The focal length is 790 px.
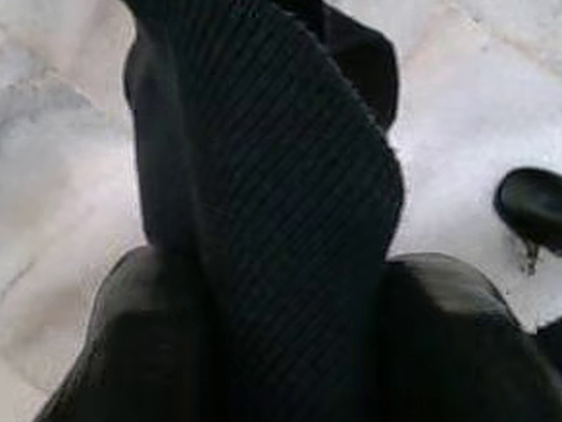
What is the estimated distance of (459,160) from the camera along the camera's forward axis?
2.564 feet

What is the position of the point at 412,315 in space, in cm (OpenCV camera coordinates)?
(1.2, 1.0, 7.4)

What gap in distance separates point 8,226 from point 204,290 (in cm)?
80.2

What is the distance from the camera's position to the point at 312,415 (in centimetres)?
6.9

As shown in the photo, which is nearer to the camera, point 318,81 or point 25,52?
point 318,81

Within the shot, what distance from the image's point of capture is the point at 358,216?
7.4cm

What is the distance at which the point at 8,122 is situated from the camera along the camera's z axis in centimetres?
84.3

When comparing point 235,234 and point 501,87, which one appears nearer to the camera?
point 235,234

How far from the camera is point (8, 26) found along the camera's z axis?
86.2cm

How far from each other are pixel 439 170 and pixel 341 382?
0.730 metres

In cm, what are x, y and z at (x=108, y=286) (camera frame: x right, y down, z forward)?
(-1.8, 0.8, 7.8)

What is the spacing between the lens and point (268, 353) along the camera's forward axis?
0.071 meters

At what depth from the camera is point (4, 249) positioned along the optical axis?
82.1 centimetres

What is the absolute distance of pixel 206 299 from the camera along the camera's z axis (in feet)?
0.249

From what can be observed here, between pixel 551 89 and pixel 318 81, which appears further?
pixel 551 89

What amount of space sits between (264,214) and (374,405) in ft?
0.067

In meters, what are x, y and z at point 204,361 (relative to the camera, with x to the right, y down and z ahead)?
(-0.007, 0.013, 0.069)

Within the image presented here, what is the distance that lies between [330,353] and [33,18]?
87.0 cm

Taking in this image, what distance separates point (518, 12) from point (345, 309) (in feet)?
2.607

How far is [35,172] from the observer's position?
0.832 meters
